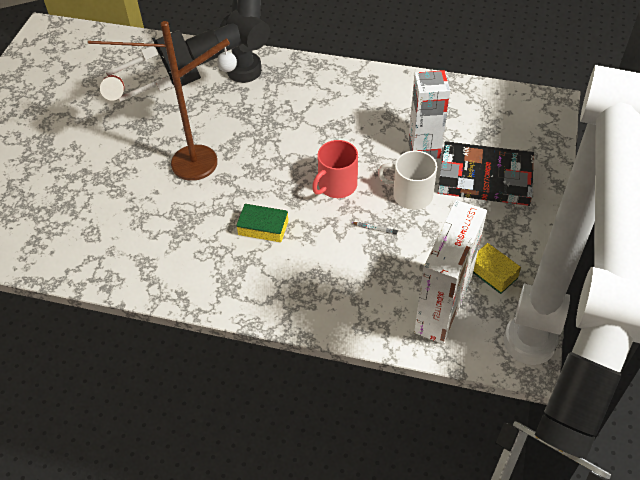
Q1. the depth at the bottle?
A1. about 5.4 ft

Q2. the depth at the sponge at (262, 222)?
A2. about 5.3 ft

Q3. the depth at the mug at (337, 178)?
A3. about 5.4 ft

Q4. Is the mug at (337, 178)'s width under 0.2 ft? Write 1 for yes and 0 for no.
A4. 0

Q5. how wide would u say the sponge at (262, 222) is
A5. about 0.2 ft

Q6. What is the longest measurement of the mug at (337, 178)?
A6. about 0.4 ft

